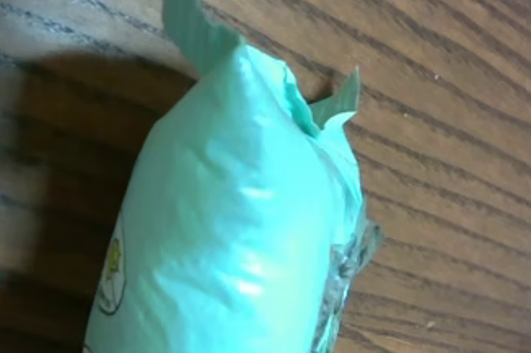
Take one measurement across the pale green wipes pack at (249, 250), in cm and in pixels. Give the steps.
Actual size ≈ 2.9 cm
Endpoints: (117, 222), (334, 269)
Apparent size = sqrt((334 - 117)^2 + (269 - 222)^2) = 222 px
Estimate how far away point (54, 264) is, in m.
0.097
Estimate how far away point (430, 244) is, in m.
0.149
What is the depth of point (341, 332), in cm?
13.9
